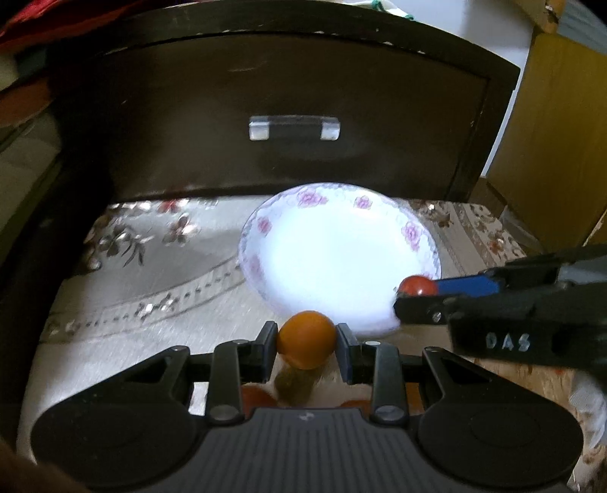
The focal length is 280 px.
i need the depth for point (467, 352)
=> roughly 10.2 cm
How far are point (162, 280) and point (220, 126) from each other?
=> roughly 16.5 cm
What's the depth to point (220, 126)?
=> roughly 25.9 cm
